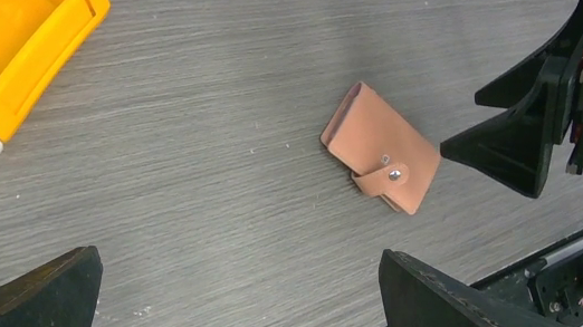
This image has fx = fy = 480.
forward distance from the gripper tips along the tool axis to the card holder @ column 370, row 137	9 inches.
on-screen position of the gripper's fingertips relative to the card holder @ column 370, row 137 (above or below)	Below.
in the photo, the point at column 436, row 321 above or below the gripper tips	Below.
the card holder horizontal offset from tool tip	4 inches to the right.
